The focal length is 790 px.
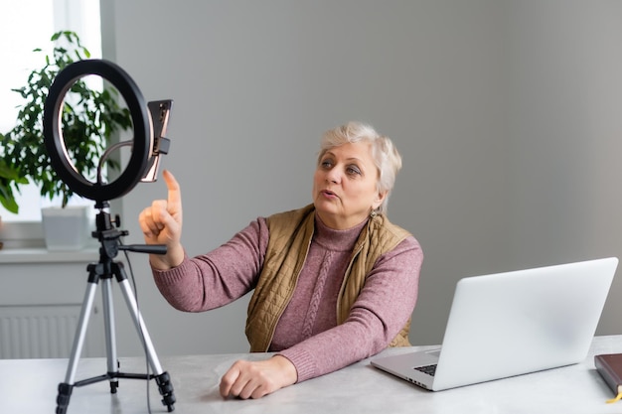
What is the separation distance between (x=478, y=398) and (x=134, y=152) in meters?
0.80

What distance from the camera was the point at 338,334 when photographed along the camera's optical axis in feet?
5.80

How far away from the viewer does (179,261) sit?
6.35 feet

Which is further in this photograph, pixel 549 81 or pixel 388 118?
pixel 388 118

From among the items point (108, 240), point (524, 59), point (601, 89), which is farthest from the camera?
point (524, 59)

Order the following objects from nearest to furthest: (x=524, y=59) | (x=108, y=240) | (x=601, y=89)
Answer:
1. (x=108, y=240)
2. (x=601, y=89)
3. (x=524, y=59)

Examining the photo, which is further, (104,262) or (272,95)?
(272,95)

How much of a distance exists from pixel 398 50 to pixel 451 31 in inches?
9.1

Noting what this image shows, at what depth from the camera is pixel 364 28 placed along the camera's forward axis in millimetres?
3250

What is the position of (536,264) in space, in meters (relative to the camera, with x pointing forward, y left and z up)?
(2.92, -0.84, -0.21)

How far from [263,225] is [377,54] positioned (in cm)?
125

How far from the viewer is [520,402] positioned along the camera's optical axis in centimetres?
151

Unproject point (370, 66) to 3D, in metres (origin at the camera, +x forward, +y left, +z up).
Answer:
(3.26, -0.25, 0.58)

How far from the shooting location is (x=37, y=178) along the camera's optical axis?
318cm

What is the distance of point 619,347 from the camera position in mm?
1863

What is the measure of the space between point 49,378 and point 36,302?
1.71m

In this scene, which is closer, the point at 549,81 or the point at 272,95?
the point at 549,81

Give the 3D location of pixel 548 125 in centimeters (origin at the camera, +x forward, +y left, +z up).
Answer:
(277, -84, 29)

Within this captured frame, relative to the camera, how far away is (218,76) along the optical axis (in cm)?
325

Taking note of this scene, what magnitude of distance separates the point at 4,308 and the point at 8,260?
0.21 metres

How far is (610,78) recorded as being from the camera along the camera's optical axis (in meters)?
2.32

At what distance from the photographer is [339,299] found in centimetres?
212

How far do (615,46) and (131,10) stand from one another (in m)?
1.88
